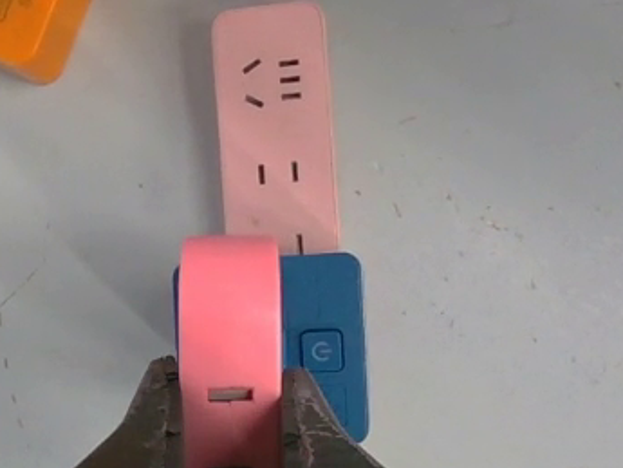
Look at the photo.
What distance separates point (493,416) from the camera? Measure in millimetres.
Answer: Approximately 321 millimeters
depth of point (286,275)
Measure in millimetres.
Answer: Approximately 237 millimeters
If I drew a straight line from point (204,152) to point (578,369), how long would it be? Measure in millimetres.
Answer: Approximately 178 millimeters
